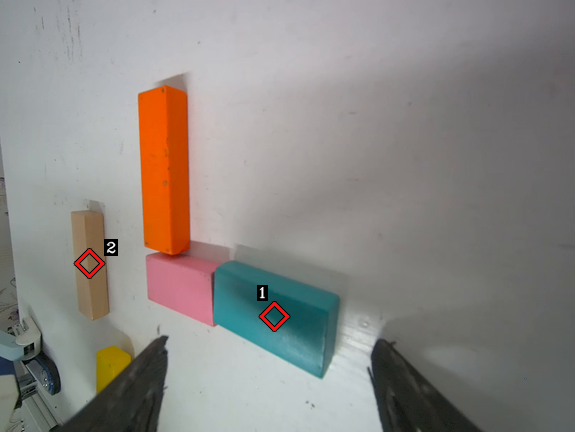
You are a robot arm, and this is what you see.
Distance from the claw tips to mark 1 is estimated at 14 mm.
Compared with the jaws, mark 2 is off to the left.
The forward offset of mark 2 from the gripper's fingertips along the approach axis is 100 mm.
